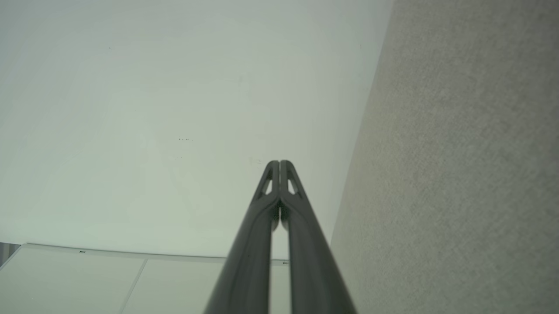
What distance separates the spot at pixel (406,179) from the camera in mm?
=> Approximately 239 mm
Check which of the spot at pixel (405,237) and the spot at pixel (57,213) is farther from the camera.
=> The spot at pixel (57,213)
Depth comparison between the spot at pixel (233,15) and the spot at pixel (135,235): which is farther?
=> The spot at pixel (135,235)
